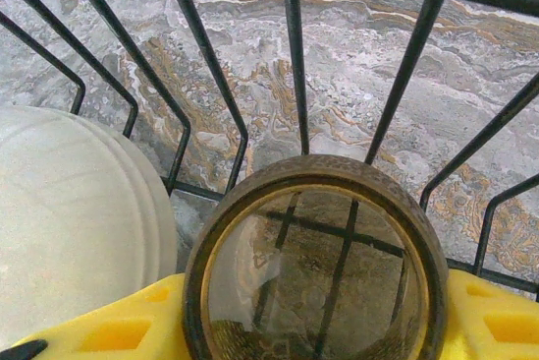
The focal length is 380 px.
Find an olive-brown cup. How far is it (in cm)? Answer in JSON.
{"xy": [315, 276], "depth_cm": 16.9}
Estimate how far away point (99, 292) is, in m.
0.114
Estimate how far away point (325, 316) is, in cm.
16.7
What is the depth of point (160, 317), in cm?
7.2
